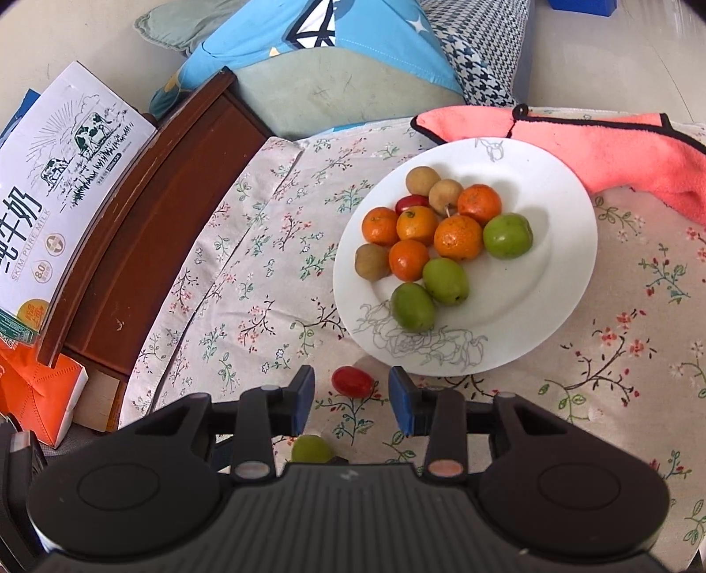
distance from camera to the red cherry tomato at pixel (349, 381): 21.0 centimeters
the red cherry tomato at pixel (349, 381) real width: 2.0 centimeters
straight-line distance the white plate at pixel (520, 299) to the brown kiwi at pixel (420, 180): 12.5 centimeters
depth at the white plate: 17.9 centimeters
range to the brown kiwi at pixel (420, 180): 24.6 centimeters
